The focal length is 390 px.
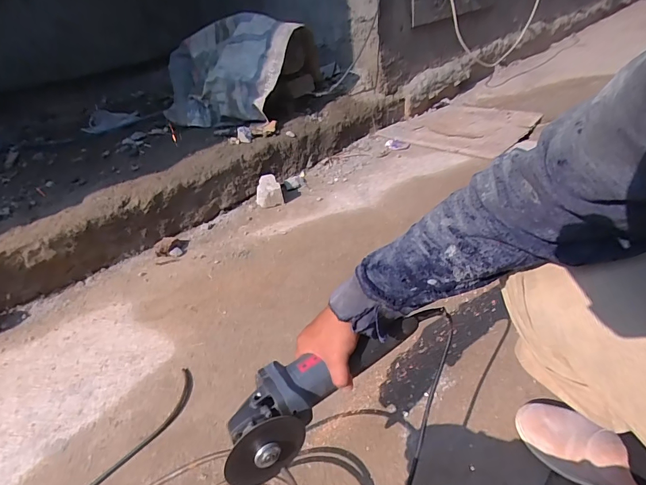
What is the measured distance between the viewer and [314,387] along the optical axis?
0.46 metres

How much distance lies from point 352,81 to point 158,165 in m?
0.91

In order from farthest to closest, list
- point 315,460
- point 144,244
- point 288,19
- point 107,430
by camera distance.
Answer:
point 288,19
point 144,244
point 107,430
point 315,460

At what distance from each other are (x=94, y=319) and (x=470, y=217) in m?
0.96

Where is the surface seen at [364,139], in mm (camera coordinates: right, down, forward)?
(177, -442, 1682)

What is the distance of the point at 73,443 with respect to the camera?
70.5cm

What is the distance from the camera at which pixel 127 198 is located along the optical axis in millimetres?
1142

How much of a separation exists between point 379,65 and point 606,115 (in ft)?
5.12

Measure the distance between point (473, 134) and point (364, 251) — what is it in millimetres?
892

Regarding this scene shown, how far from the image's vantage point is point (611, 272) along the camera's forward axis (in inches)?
14.77

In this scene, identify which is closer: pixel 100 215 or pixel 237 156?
pixel 100 215

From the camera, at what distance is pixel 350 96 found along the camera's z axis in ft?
5.54

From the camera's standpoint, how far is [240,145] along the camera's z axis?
54.32 inches

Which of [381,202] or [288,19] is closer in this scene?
[381,202]

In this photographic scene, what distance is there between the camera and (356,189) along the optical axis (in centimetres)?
138.2

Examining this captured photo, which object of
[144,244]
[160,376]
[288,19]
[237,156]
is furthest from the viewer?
[288,19]

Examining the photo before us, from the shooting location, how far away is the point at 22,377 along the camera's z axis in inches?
33.59

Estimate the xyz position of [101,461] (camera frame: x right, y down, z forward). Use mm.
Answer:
(-385, 380, 678)

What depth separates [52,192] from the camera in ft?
4.17

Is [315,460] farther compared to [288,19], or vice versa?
[288,19]

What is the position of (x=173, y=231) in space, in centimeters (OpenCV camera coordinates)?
(-47.7, -3.4, 124.6)

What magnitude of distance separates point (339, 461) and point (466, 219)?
1.553ft

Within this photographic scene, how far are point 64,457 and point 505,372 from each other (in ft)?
2.65
